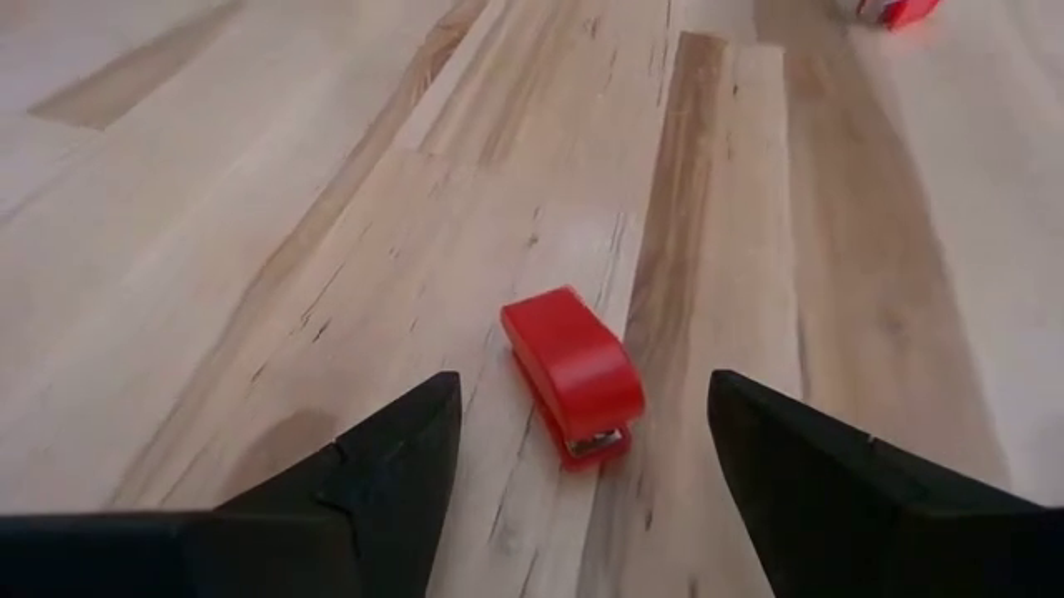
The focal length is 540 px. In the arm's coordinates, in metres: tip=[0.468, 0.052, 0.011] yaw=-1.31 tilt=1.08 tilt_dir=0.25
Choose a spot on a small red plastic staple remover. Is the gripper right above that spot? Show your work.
Small red plastic staple remover: at (574, 362)
Going straight down, the gripper lands at: (589, 392)
Gap right in the picture ≈ -0.004 m
Gap up in the picture ≈ 0.002 m
Picture right, in the arm's axes = (cos(yaw), sin(yaw)) = (cos(-1.31), sin(-1.31)) = (0.258, -0.966)
Picture up, in the arm's axes = (-sin(yaw), cos(yaw)) = (0.966, 0.258)
Move = gap right · picture right + gap up · picture up = -0.004 · (0.258, -0.966) + 0.002 · (0.966, 0.258) = (0.001, 0.004) m
New position = tip + move = (0.468, 0.052) + (0.001, 0.004) = (0.469, 0.056) m
Distance to move = √(0.001² + 0.004²) = 0.004 m
Lined up (within 0.02 m)? 0.004 < 0.02, so yes
